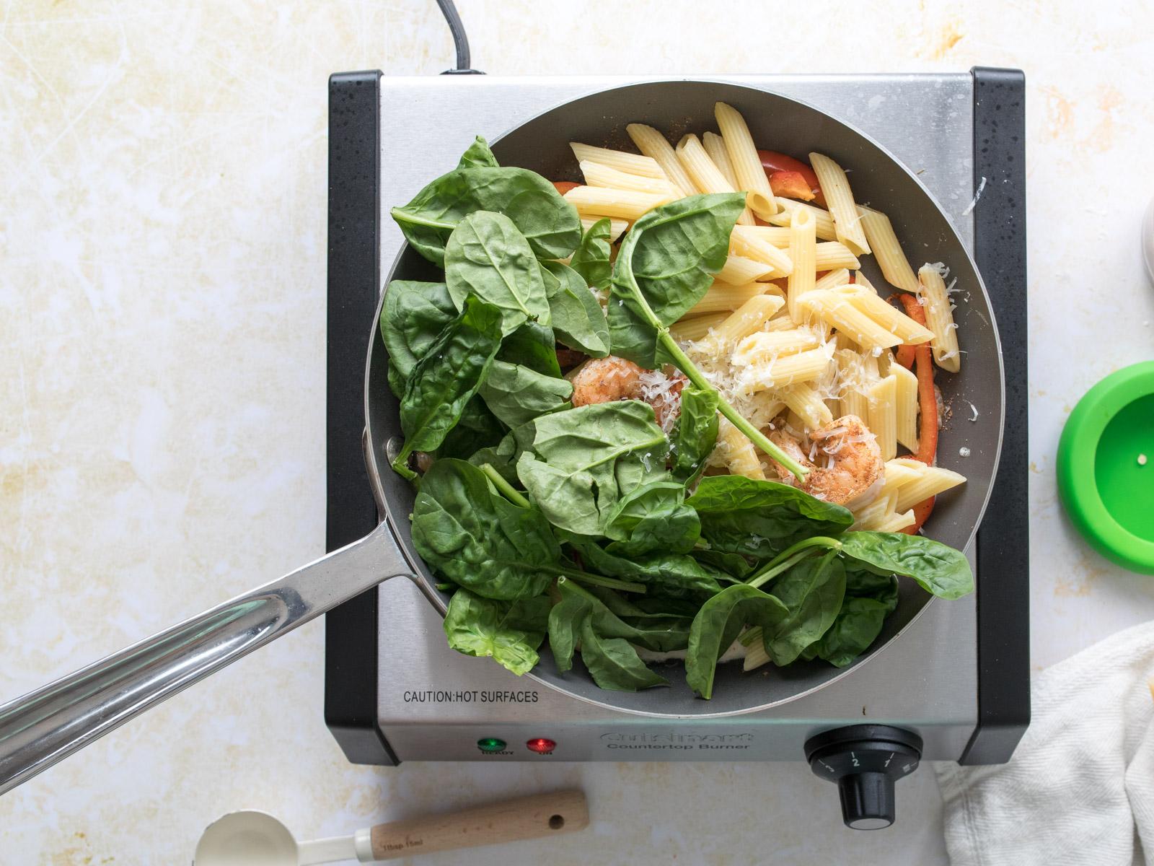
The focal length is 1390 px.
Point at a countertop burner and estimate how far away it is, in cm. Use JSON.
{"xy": [548, 722], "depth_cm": 58.9}
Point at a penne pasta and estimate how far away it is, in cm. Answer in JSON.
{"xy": [801, 260], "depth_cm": 56.1}
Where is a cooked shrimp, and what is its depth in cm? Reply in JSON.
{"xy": [627, 386], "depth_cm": 52.7}
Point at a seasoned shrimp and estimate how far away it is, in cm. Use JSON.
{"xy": [835, 461], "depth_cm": 52.7}
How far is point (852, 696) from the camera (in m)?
0.590
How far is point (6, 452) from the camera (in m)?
0.683
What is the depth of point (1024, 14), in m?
0.679
